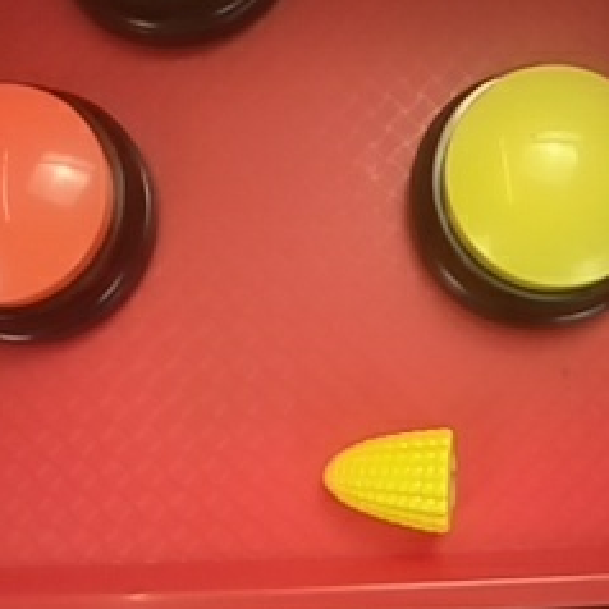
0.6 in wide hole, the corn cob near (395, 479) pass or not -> no
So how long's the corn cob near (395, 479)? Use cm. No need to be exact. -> about 4 cm
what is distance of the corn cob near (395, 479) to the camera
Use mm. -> about 268 mm
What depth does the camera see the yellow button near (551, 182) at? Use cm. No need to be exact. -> about 26 cm
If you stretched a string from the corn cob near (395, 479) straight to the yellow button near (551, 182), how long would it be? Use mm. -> about 104 mm
